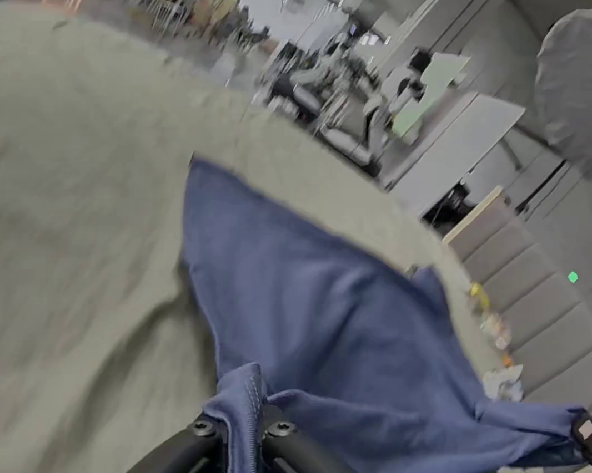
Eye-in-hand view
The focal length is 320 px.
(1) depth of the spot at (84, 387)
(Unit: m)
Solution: Its depth is about 0.142 metres.
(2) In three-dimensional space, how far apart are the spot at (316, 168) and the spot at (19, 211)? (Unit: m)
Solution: roughly 0.692 metres
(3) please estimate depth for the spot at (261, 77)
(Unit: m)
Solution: About 5.115 metres from the camera.
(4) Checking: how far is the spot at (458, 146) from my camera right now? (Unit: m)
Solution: That's 3.069 metres.
